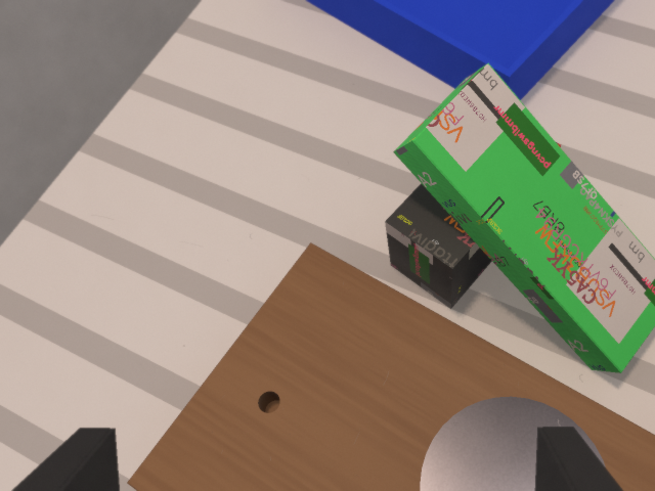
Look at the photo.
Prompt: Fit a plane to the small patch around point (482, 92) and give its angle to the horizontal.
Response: 33°

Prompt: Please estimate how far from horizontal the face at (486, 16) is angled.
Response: 0°

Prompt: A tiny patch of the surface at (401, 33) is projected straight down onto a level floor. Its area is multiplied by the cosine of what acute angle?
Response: 90°

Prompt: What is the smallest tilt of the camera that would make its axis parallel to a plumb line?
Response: 29°

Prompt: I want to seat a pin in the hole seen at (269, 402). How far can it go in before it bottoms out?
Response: 1.3 centimetres

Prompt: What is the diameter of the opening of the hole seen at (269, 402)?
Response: 0.8 centimetres

